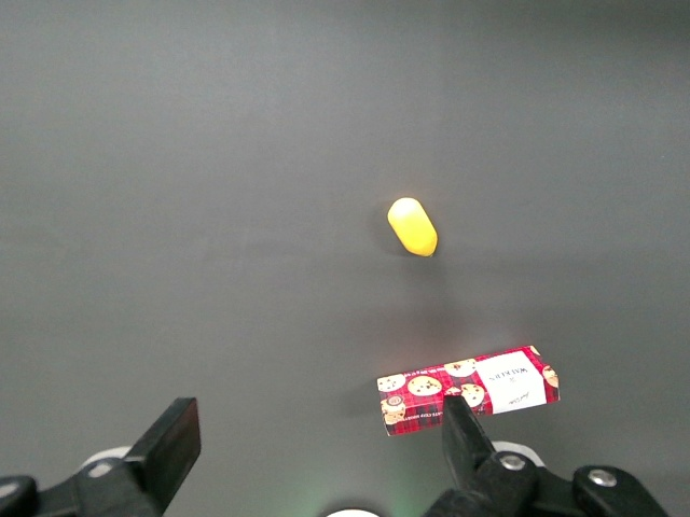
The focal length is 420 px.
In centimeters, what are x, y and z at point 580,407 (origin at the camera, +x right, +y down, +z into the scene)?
(36.1, 22.3, 64.5)

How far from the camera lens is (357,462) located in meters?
0.664

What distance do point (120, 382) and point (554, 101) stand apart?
73.6 centimetres

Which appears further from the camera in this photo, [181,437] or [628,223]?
[628,223]

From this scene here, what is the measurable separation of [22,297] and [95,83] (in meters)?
0.322

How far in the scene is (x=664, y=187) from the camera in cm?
57.3

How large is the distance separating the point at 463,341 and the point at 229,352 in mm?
348

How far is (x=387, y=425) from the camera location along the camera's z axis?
0.593 m

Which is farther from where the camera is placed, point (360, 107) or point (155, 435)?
point (360, 107)

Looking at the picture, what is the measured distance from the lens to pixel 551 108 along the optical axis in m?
0.547

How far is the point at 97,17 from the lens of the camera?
51.8 cm

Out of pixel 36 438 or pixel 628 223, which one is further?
pixel 36 438

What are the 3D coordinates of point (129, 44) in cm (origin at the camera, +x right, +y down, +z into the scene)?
(-27.6, -27.8, 52.5)

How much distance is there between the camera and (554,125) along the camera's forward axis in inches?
21.72

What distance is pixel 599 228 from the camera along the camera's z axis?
1.916ft

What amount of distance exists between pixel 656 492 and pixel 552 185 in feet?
1.887

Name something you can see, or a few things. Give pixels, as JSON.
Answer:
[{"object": "box", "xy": [467, 390]}]

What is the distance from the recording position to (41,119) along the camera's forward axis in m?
0.547
